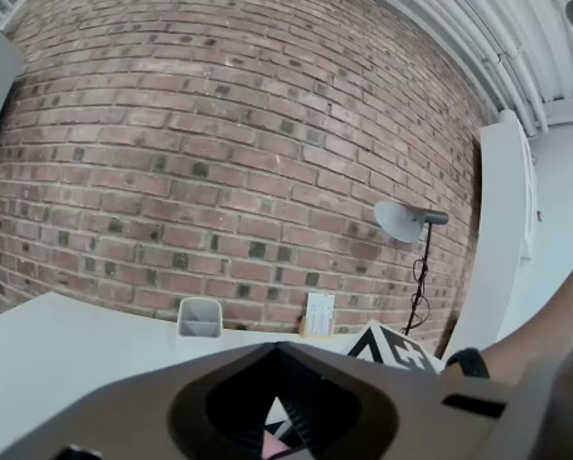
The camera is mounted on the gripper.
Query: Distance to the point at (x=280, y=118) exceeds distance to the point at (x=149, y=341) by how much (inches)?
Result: Around 8.0 inches, I think.
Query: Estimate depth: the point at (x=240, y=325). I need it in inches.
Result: About 19.1 inches from the camera.
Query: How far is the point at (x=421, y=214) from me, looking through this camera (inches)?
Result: It's 19.7 inches away.
